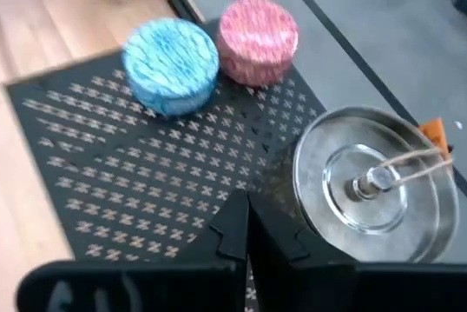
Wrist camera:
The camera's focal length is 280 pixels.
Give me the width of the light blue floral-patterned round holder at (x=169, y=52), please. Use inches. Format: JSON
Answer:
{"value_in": 2.4}
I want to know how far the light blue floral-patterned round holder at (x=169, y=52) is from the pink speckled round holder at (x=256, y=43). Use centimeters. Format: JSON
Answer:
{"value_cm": 6.2}
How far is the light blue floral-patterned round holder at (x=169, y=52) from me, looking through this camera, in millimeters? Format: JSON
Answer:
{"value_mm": 185}
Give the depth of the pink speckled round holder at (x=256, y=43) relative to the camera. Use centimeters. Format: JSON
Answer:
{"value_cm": 20.1}
